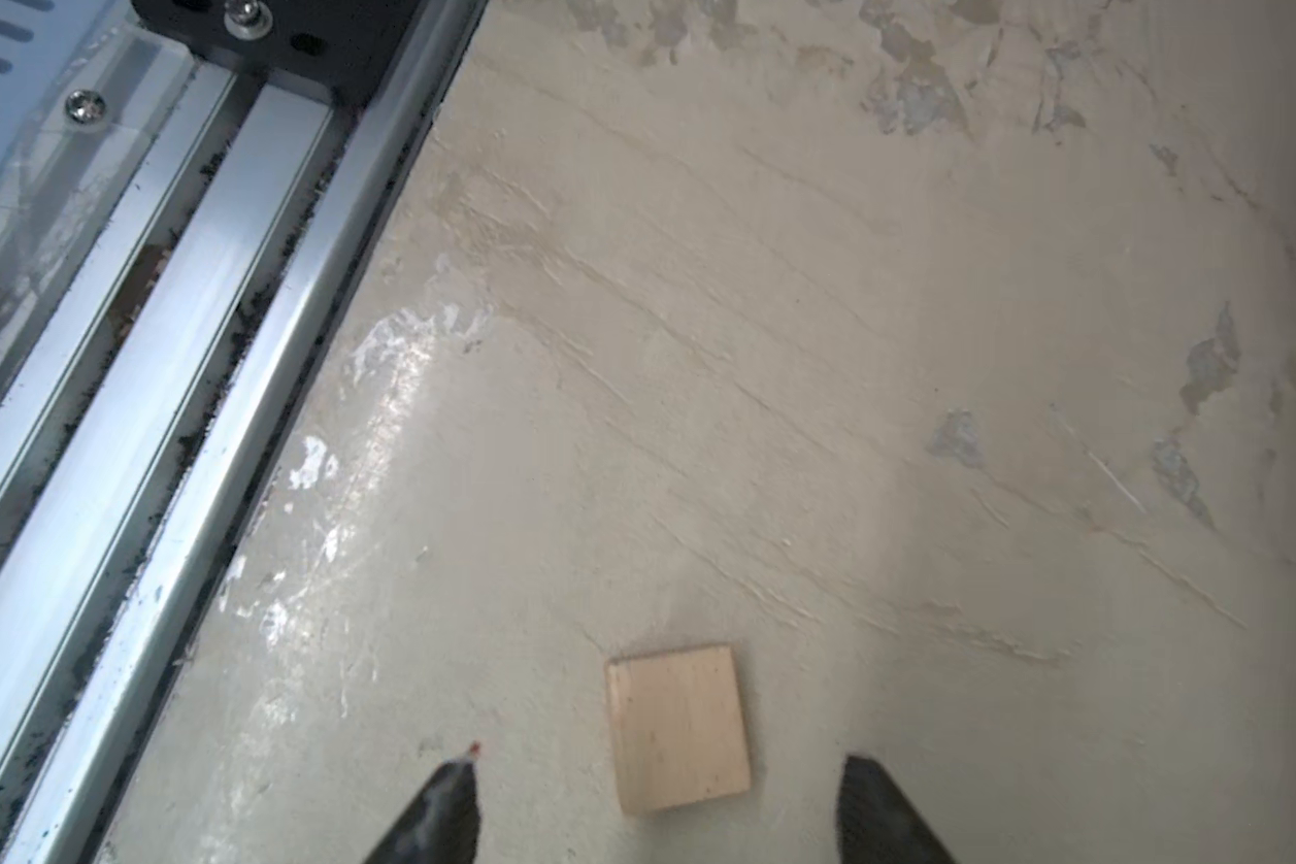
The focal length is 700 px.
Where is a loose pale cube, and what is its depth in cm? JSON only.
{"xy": [678, 727], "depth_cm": 15.6}
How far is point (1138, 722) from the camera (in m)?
0.189
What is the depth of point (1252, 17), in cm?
26.9
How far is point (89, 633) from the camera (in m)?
0.167
